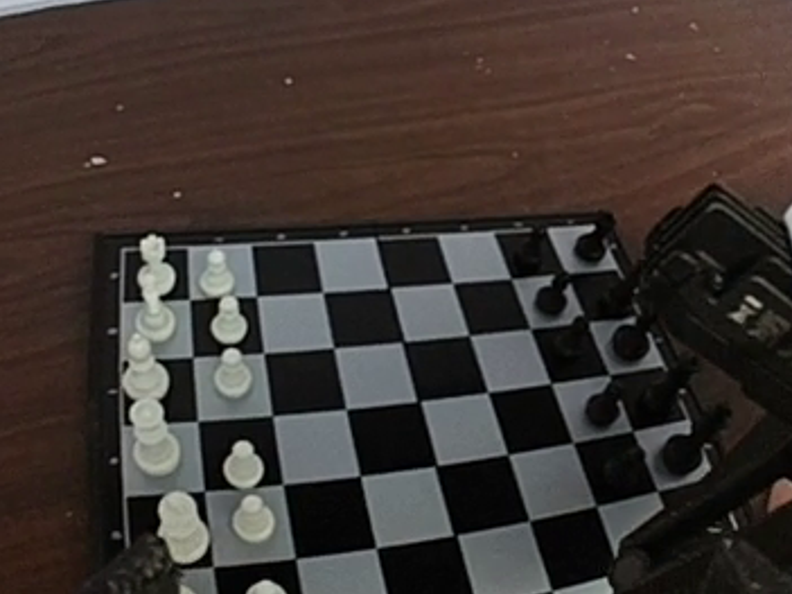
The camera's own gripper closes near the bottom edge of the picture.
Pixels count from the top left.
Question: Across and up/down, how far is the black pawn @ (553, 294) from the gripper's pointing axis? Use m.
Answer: Right 0.054 m, down 0.114 m.

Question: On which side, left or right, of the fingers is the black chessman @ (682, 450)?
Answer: Right.

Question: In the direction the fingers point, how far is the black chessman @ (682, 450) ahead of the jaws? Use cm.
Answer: 18.1 cm.

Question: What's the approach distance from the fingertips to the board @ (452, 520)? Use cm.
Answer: 14.3 cm.

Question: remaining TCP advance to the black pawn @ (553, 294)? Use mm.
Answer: 255 mm.

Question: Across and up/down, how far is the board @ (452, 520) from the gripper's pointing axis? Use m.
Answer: Right 0.003 m, down 0.152 m.

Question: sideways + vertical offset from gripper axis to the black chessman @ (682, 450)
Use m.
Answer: Right 0.108 m, down 0.153 m.

